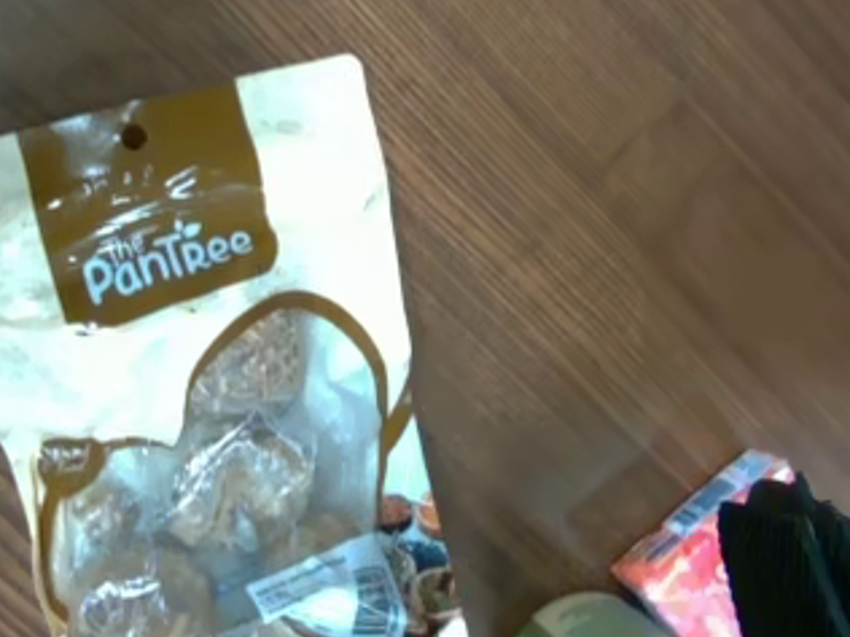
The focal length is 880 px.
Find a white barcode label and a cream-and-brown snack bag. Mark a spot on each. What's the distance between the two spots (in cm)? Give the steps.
White barcode label: pixel (332, 595), depth ~ 27.1 cm
Cream-and-brown snack bag: pixel (146, 245), depth ~ 26.2 cm
Gap across the image ~ 12.3 cm
Depth gap = 27.1 - 26.2 = 0.9 cm
Distance = sqrt(gap across the image**2 + depth gap**2) = sqrt(12.3**2 + 0.9**2) = 12.3 cm
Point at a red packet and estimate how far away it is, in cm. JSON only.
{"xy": [671, 573], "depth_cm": 32.9}
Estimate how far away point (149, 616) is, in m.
0.26
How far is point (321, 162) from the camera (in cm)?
28.6
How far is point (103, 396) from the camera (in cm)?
27.1
